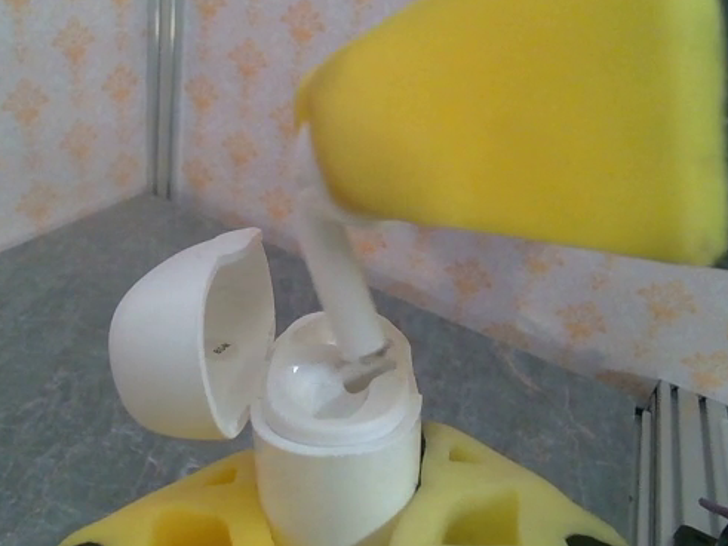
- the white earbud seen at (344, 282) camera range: 7.0 cm.
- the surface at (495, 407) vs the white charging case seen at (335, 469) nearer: The white charging case seen at (335, 469).
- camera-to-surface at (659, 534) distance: 51.1 cm.
